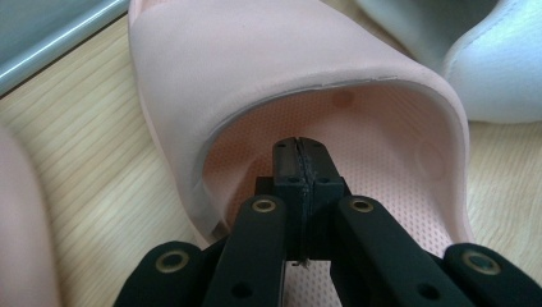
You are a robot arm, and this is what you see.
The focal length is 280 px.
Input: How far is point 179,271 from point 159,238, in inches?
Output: ~2.9 inches
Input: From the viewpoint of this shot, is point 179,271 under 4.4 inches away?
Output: yes
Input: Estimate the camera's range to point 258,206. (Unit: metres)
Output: Approximately 0.076 metres.
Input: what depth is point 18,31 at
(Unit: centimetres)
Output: Estimated at 15.6 centimetres.
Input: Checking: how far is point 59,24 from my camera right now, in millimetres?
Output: Roughly 154 millimetres.
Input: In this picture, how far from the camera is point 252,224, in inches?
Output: 2.7 inches from the camera.
